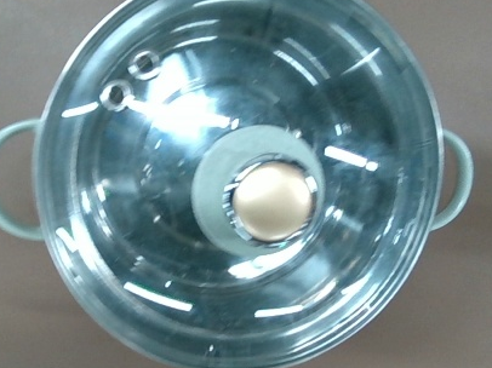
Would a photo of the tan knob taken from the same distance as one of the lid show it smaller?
yes
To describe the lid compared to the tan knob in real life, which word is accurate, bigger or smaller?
bigger
